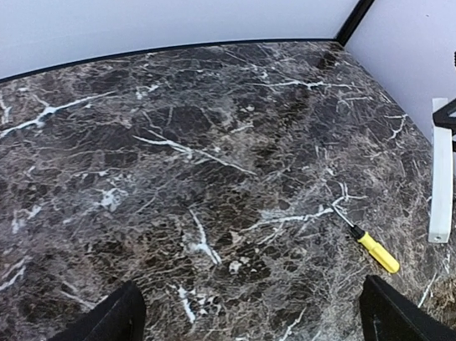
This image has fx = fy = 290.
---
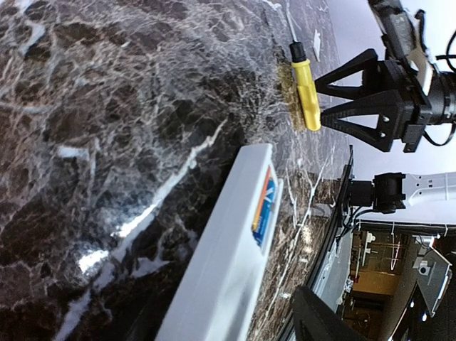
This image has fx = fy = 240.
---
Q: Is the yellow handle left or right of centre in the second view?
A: right
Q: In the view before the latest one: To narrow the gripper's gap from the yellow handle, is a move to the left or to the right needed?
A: right
